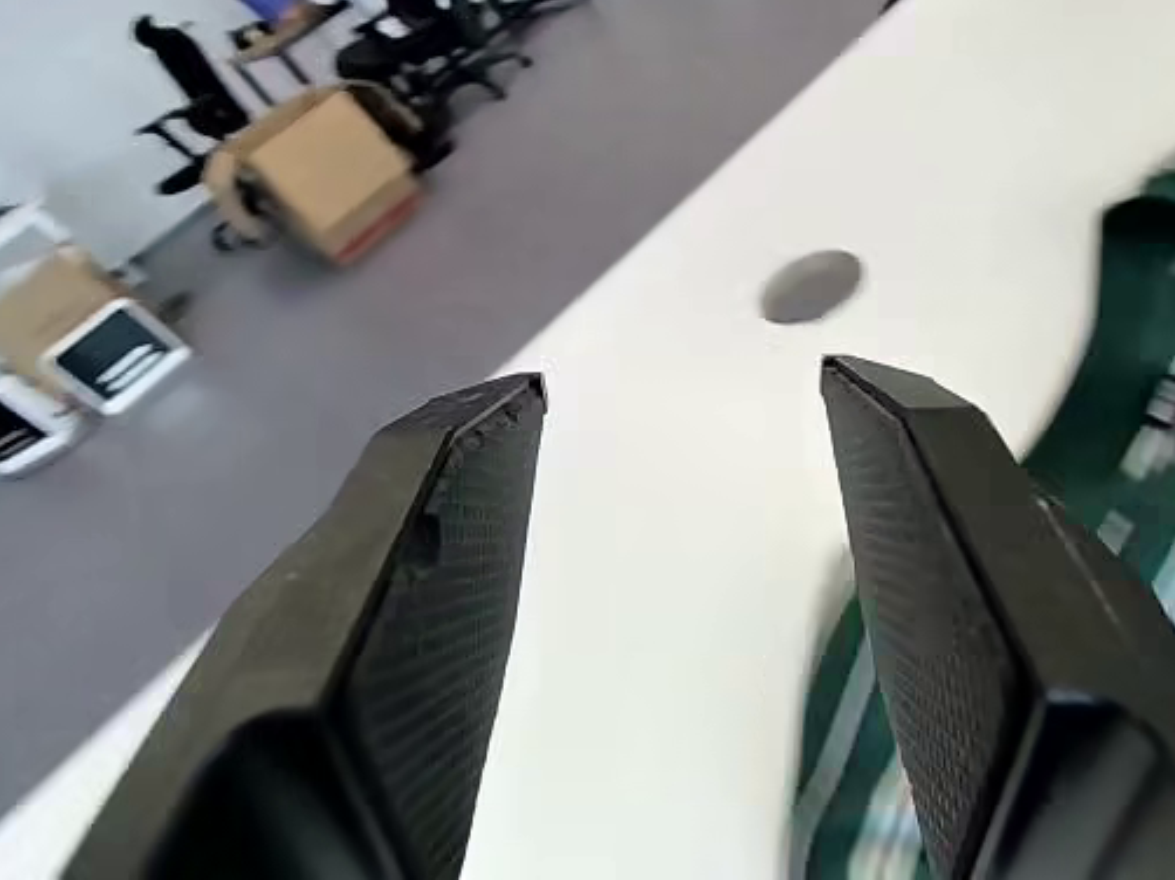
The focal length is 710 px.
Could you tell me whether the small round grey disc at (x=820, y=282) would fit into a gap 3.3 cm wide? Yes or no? No.
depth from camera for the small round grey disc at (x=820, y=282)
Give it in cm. 39.5
